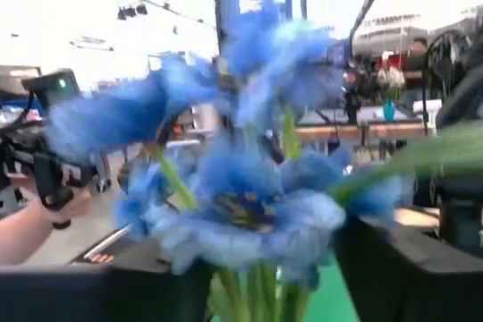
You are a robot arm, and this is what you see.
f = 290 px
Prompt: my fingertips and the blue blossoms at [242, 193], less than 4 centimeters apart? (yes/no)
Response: yes

